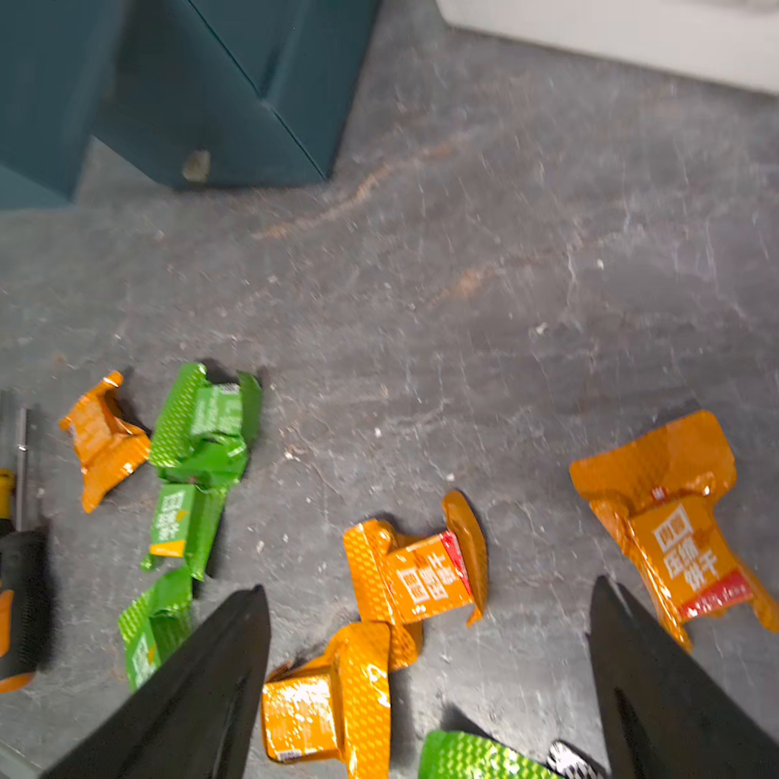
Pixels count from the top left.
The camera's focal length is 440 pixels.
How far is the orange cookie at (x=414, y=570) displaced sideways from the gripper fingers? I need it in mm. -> left by 5
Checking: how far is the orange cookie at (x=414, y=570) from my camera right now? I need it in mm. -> 222
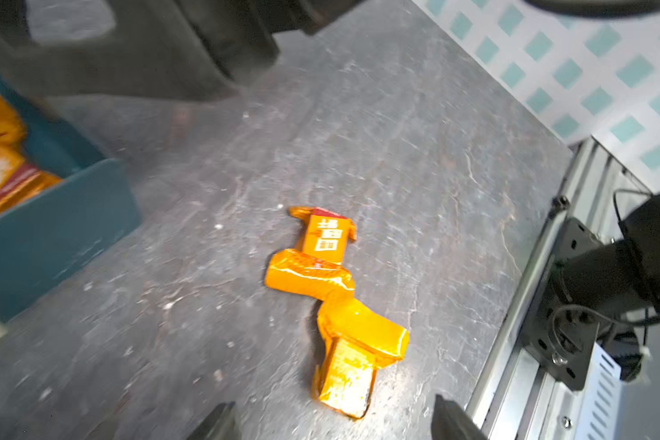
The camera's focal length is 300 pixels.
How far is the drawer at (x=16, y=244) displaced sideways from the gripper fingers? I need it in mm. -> left by 155
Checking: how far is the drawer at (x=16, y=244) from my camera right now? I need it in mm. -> 146
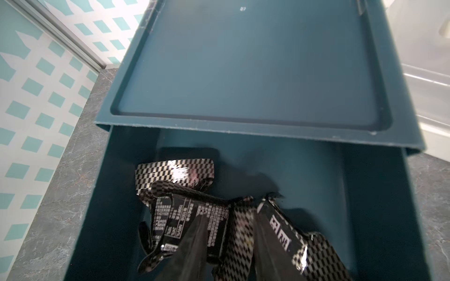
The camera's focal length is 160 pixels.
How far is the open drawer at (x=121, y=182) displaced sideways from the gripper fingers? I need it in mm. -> left by 82
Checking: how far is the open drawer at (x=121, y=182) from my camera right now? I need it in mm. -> 123
